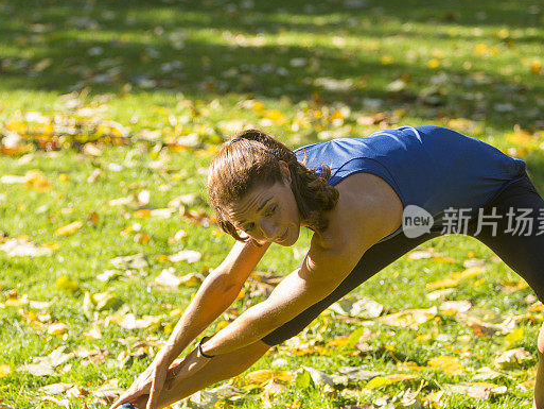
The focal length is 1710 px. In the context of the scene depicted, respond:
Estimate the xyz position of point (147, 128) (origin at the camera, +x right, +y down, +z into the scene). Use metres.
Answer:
(-0.93, -0.57, 12.78)

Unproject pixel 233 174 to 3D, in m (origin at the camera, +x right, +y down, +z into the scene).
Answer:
(-0.10, -0.08, 4.55)

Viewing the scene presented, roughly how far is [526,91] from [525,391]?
25.7ft

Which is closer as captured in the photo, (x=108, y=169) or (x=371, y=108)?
(x=108, y=169)

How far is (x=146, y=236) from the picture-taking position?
920 cm

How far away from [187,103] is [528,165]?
3.60 metres

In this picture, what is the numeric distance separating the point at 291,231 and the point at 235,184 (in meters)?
0.25

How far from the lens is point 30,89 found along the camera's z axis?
1481 centimetres

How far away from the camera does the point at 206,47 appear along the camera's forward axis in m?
17.8

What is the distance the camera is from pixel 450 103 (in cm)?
1366

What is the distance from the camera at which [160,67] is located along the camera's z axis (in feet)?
53.1

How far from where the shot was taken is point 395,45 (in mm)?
17696

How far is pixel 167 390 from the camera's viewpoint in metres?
5.91

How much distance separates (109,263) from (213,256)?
58cm

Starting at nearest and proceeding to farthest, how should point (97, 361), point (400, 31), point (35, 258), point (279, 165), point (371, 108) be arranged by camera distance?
point (279, 165) < point (97, 361) < point (35, 258) < point (371, 108) < point (400, 31)

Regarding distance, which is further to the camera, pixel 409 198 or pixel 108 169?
pixel 108 169

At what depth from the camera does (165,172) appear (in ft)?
36.5

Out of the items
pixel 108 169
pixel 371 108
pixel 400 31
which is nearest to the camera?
pixel 108 169

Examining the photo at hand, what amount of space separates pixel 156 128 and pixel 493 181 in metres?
7.52

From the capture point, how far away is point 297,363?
708 cm

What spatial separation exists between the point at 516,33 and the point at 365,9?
11.8ft

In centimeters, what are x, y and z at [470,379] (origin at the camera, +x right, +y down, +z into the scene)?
(79, 69, 679)

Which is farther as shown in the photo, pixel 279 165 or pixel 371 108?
pixel 371 108
